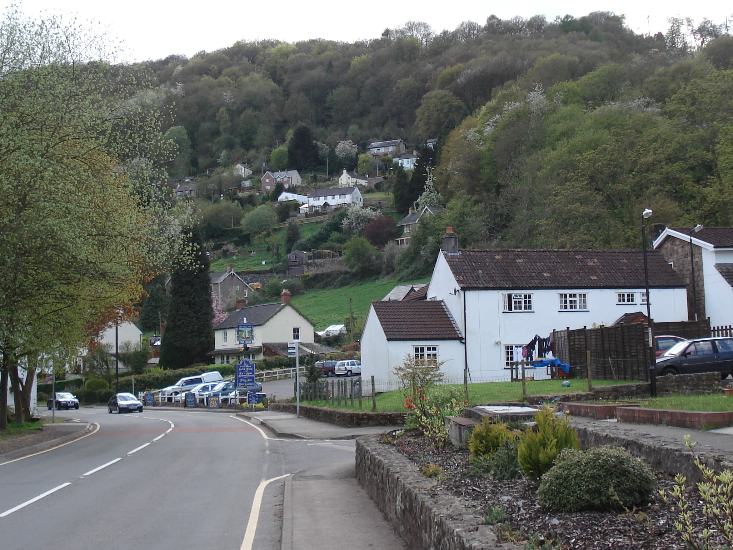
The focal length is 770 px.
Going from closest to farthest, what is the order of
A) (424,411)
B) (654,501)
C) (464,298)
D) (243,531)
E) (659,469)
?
(654,501) → (659,469) → (243,531) → (424,411) → (464,298)

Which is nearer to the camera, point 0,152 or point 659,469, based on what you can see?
point 659,469

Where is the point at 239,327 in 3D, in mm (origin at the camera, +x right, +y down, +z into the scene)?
(-6025, 2508, 36770)

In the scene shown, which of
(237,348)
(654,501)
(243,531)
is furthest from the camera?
(237,348)

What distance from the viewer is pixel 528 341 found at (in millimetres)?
39304

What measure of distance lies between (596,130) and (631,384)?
38.5 metres

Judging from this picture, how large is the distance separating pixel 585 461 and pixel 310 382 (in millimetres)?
31949

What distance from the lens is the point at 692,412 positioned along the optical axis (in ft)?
38.1

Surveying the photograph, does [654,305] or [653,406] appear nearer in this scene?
[653,406]

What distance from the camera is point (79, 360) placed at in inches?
1951

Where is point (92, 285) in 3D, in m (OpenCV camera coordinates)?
(-9.04, 0.33, 25.38)

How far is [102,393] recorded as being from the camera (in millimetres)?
68605

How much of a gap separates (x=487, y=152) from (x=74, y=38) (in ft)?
176

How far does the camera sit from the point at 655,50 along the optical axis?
79.0 m

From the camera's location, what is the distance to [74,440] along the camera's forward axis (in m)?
26.3

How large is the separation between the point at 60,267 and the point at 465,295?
21547 mm

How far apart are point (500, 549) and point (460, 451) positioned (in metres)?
6.09

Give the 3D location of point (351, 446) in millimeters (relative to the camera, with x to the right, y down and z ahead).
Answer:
(-421, 4701, 21460)

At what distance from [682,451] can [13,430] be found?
27.3 m

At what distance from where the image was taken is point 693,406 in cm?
1456

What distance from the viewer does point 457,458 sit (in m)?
10.6

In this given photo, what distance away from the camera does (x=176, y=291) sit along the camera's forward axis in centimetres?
7254

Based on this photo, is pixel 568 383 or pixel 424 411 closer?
pixel 424 411
